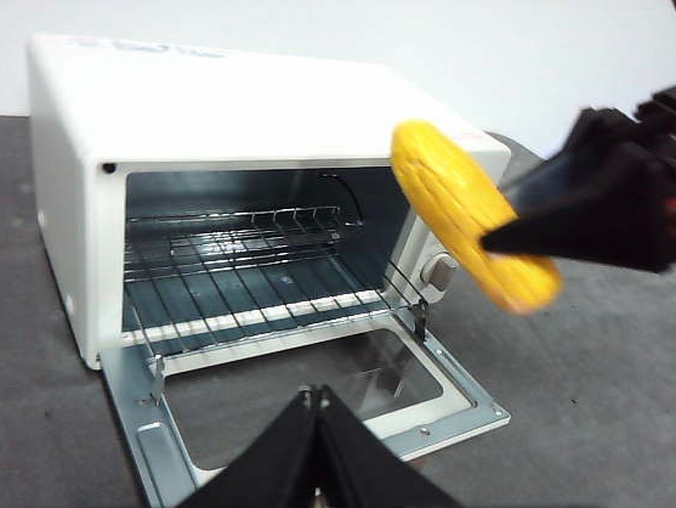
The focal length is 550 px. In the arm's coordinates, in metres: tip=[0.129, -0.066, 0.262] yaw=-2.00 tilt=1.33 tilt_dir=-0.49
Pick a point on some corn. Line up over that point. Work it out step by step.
Corn: at (471, 219)
Spot straight below the gripper: below the image
Offset right in the image ≈ 0.086 m
Offset up in the image ≈ 0.170 m
Image right, in the arm's axes = (cos(yaw), sin(yaw)) = (cos(-2.00), sin(-2.00)) = (-0.416, -0.909)
Image up, in the arm's axes = (-sin(yaw), cos(yaw)) = (0.909, -0.416)
Move = offset right × image right + offset up × image up = 0.086 × (-0.416, -0.909) + 0.170 × (0.909, -0.416) = (0.119, -0.149) m
Target = tip + move = (0.129, -0.066) + (0.119, -0.149) = (0.248, -0.215) m
Distance to move = √(0.119² + (-0.149)²) = 0.191 m
Lined up before the move (within 0.02 m)? 0.191 ≥ 0.02, so no
